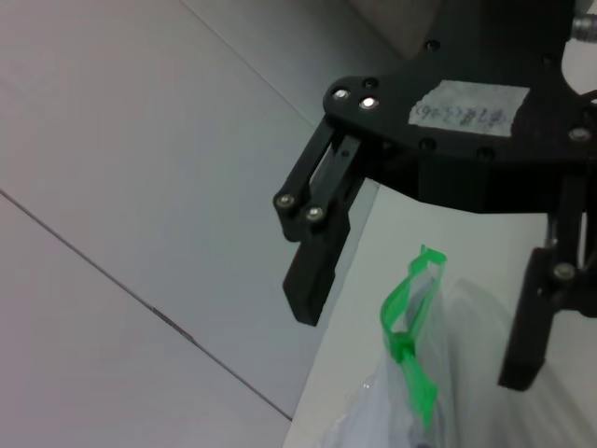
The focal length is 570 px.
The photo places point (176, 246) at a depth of 55.4 cm.
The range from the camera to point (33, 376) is 41.4 cm.
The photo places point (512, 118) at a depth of 16.6 cm.
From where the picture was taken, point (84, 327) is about 45.6 cm away.
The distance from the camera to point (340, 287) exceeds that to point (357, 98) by 47.3 cm.
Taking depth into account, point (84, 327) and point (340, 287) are 30.0 cm apart.
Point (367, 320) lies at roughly 54.7 cm from the camera.
